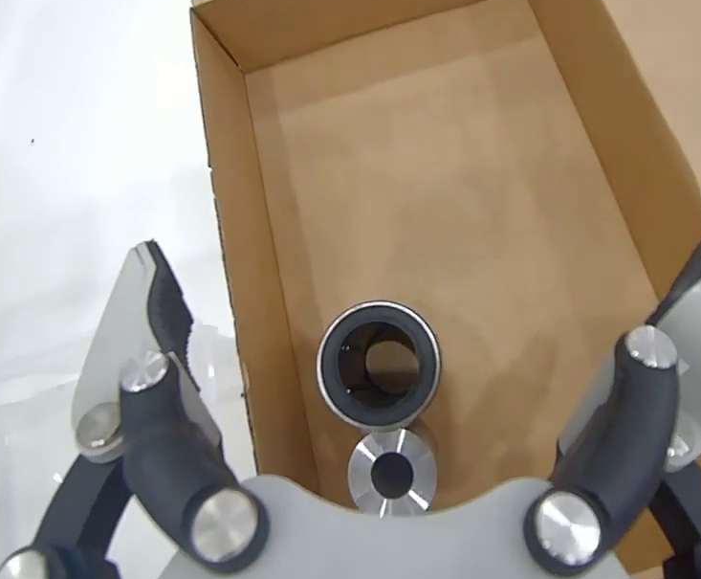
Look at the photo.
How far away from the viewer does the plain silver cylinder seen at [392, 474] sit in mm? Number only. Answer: 205
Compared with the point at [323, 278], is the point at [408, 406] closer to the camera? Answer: yes
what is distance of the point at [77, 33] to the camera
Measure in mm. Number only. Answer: 347
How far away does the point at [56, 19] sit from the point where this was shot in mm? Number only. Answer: 354
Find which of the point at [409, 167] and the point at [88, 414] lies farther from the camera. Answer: point at [409, 167]
